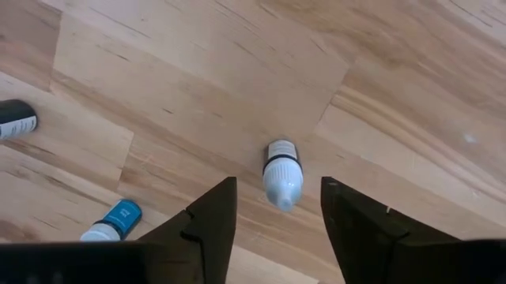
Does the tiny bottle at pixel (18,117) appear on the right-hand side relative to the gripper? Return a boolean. False
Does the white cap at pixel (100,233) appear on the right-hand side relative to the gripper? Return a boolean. False
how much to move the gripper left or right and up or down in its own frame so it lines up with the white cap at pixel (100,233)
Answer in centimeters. 9.1 centimeters to the left, 3.4 centimeters down.
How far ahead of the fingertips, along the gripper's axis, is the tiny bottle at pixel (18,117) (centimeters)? 3.2 centimeters.
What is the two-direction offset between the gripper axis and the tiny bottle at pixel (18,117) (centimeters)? 13.5 centimeters to the left, 2.3 centimeters up.
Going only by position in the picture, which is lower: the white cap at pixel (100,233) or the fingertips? The white cap at pixel (100,233).
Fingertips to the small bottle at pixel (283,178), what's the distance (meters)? 0.008 meters.
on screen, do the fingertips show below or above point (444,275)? Above.
